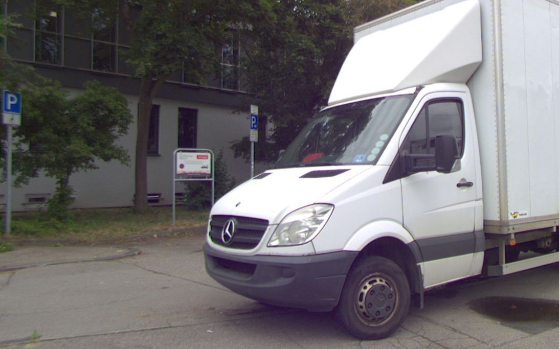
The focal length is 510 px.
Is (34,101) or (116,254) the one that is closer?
(116,254)

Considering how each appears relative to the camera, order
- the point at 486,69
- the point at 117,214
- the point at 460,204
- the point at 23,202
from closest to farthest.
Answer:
the point at 460,204, the point at 486,69, the point at 117,214, the point at 23,202

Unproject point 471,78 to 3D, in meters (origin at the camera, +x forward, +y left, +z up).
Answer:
(5.25, -2.07, 1.00)

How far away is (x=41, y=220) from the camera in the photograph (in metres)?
13.1

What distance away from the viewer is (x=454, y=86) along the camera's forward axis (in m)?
4.99

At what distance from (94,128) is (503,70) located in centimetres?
1133

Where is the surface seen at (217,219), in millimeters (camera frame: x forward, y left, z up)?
(4925, 564, -405)

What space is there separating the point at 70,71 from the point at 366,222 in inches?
591

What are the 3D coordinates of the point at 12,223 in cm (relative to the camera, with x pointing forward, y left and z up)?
(1245, 594, -106)

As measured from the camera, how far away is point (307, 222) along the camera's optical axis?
13.4ft

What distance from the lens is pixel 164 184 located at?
1901 centimetres

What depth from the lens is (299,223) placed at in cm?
414

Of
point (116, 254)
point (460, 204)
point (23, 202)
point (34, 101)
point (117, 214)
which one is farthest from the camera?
point (23, 202)

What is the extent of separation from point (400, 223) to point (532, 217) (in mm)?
1816

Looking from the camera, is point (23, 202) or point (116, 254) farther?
point (23, 202)

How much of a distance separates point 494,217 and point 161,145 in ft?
50.3

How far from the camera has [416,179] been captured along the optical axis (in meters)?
4.51

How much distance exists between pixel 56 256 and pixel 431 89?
231 inches

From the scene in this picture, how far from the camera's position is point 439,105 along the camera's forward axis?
5543mm

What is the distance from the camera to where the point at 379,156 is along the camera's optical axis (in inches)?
170

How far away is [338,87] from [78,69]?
525 inches

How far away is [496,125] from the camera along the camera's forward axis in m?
5.04

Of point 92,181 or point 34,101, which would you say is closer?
point 34,101
